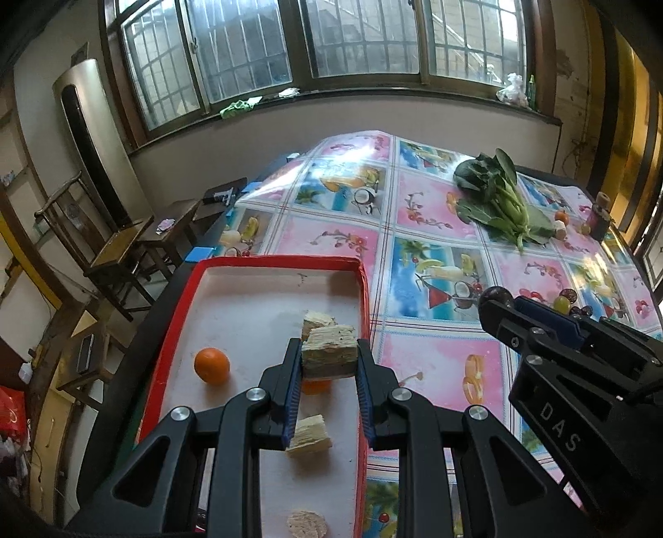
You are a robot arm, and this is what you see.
In camera coordinates, the surface at x=273, y=194 has a depth of 344mm.
Seen from the camera, the surface at x=284, y=167 lies at a depth of 398mm.
Seen from the camera, the surface at x=249, y=202 lies at a depth of 337mm.
As for the surface at x=176, y=191 and the surface at x=258, y=331, the farther away is the surface at x=176, y=191.
The surface at x=527, y=323 appears at a camera distance of 92mm.
The surface at x=169, y=234 sits 975mm from the camera.
The Euclidean distance from the surface at x=284, y=167 to the surface at x=258, y=331 measures 286mm.
